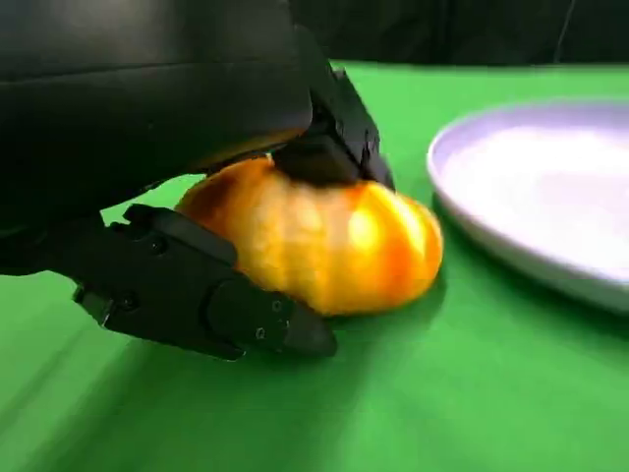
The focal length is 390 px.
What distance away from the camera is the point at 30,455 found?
11.2cm

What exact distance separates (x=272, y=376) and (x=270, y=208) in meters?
0.056

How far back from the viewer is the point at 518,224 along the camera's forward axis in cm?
18.2

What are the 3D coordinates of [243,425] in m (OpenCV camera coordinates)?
(-0.023, 0.057, 0.115)

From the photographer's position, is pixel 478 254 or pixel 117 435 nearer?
pixel 117 435

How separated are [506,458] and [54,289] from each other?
0.620 ft

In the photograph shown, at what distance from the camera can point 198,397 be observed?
0.407ft

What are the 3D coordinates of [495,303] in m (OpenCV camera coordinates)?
(0.067, 0.025, 0.148)

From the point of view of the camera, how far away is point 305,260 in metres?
0.123

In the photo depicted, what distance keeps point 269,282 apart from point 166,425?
0.053m

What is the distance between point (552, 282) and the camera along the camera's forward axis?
0.137 meters

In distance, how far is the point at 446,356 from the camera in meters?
0.130

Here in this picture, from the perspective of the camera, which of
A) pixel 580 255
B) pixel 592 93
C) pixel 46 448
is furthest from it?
pixel 592 93

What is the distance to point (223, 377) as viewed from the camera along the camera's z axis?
5.12 inches

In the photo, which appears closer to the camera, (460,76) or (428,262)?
(428,262)

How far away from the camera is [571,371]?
12.2 centimetres

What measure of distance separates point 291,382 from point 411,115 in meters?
0.267

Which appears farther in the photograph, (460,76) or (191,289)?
(460,76)

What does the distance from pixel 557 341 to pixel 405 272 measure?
0.058 meters

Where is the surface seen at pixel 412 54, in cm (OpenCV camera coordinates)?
(25.8, -51.2, 107.4)

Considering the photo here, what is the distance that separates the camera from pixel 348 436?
111 millimetres

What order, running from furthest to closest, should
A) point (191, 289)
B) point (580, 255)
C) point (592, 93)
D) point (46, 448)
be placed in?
point (592, 93), point (580, 255), point (46, 448), point (191, 289)

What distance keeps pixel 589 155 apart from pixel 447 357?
187 millimetres
